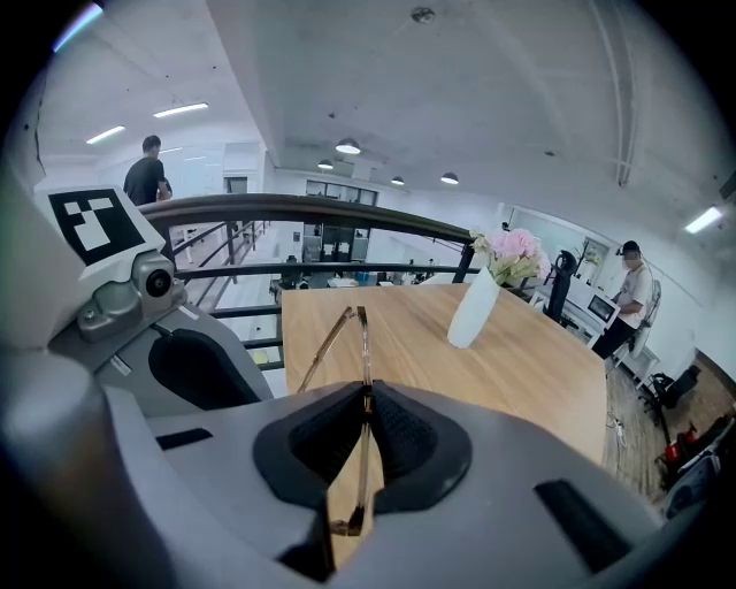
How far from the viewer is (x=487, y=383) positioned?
0.984 feet

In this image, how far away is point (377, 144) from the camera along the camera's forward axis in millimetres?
3739

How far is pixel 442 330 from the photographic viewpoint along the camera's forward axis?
0.442 m

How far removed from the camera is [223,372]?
0.090 metres

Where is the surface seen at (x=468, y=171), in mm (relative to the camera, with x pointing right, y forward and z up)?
(2827, 3996, 3536)

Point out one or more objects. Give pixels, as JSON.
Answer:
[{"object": "glasses", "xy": [365, 344]}]

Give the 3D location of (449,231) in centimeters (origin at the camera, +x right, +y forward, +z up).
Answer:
(36.6, 74.3, 29.2)

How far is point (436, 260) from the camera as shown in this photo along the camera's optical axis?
5196mm

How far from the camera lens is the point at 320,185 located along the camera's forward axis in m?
5.139

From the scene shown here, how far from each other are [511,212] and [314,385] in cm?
621.6

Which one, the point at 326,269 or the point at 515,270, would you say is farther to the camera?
the point at 326,269

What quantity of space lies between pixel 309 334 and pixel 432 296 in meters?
0.459

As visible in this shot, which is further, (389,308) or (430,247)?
(430,247)

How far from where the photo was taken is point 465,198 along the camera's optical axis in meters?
4.585

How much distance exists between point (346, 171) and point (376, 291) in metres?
6.125

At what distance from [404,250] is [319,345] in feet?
19.451

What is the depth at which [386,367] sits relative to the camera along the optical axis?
1.016 ft

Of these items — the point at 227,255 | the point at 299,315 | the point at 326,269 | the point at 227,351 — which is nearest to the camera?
the point at 227,351
